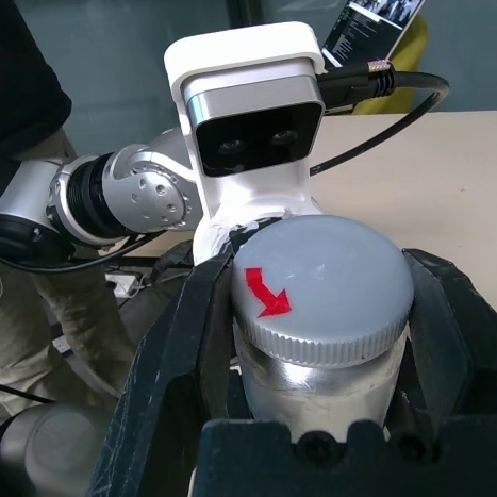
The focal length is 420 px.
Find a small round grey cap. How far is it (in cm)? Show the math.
Position in the image: (324, 290)
Endpoints: (232, 291), (413, 291)
Size in the image = 413 - 232 = 181 px
Actual size ~ 4.9 cm
Depth = focal length * actual size / size in the image = 420 * 4.9 / 181 = 11.4 cm
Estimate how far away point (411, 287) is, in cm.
11.6
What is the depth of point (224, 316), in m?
0.107
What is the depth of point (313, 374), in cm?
11.1
